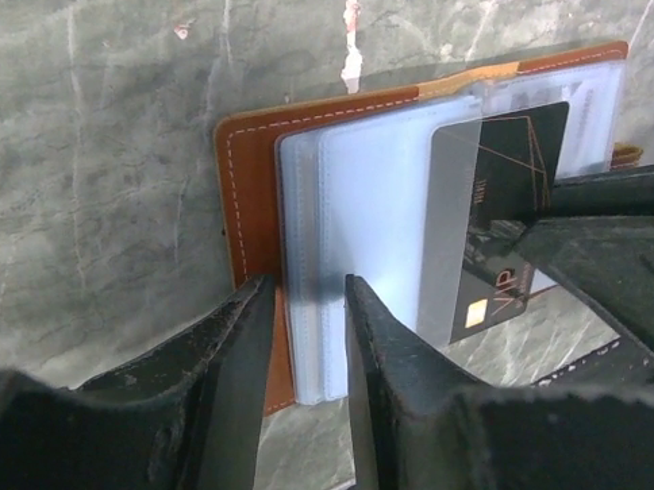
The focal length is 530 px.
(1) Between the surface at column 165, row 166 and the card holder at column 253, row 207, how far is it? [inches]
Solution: around 0.9 inches
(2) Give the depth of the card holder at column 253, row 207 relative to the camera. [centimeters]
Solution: around 13.5 centimeters
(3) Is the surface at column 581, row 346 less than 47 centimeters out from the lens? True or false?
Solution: true
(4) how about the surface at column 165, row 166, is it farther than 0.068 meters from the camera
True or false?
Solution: true
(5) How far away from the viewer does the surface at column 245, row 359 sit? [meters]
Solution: around 0.107 meters
